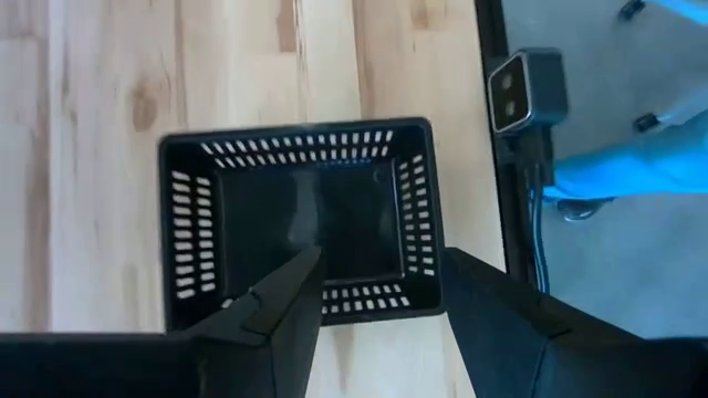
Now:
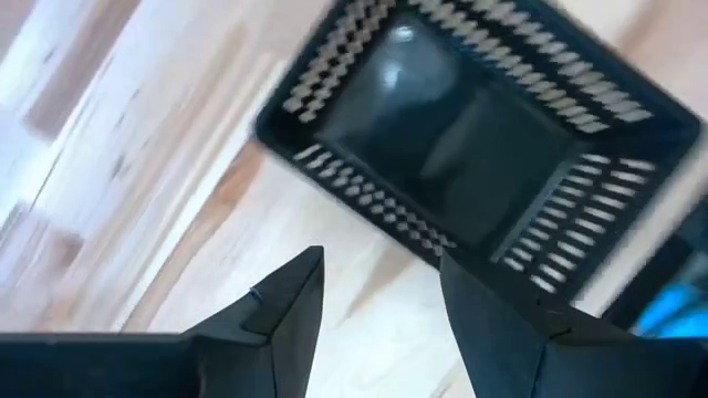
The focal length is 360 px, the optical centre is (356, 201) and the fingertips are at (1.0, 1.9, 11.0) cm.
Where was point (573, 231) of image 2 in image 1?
[422, 235]
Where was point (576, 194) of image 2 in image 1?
[409, 197]
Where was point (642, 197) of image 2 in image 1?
[428, 178]
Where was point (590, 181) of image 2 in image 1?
[408, 184]
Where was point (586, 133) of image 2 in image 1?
[386, 156]
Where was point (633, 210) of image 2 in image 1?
[428, 191]
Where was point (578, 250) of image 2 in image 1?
[429, 247]
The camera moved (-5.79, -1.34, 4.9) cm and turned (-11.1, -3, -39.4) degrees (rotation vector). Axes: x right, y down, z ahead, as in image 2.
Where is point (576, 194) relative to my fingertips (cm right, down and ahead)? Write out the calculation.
Match in image 1: (409, 197)
Lens distortion: small
Without the rotation = (409, 197) rotated by (11.1, 3, 39.4) degrees = (441, 173)
Shift in x = 441 - 576 = -135 px
Pixels from centre = 441 - 356 = 85 px
Depth = (focal length × move right - pixels from centre × move ahead) / shift = (360 × (-5.79) - 85 × 4.9) / (-135) = (-2084.4 - 416.5) / (-135) = -2500.9 / (-135) = 18.5 cm
Right of the camera ≈ 11.5 cm
Down from the camera ≈ -0.4 cm
From the fingertips = (right, down, depth) - fingertips = (11.5, -0.4, 18.5) - (1.0, 1.9, 11.0) = (10.5, -2.3, 7.5) cm
Between the fingers? no
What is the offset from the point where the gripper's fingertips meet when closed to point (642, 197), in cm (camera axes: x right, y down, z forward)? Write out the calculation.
Match in image 1: (428, 178)
Lens distortion: small
Without the rotation = (428, 178) rotated by (11.1, 3, 39.4) degrees = (469, 171)
Shift in x = 469 - 642 = -173 px
Pixels from centre = 469 - 356 = 113 px
Depth = (focal length × move right - pixels from centre × move ahead) / shift = (360 × (-5.79) - 113 × 4.9) / (-173) = (-2084.4 - 553.7) / (-173) = -2638.1 / (-173) = 15.2 cm
Right of the camera ≈ 12.3 cm
Down from the camera ≈ -0.2 cm
From the fingertips = (right, down, depth) - fingertips = (12.3, -0.2, 15.2) - (1.0, 1.9, 11.0) = (11.3, -2.1, 4.2) cm
Between the fingers? no
